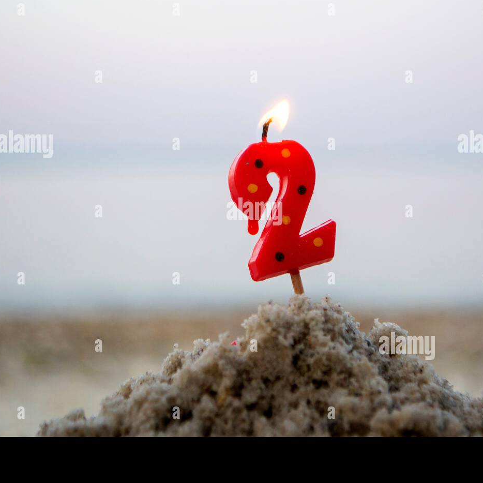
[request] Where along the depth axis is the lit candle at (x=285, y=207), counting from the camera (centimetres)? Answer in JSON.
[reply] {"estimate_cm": 23.7}
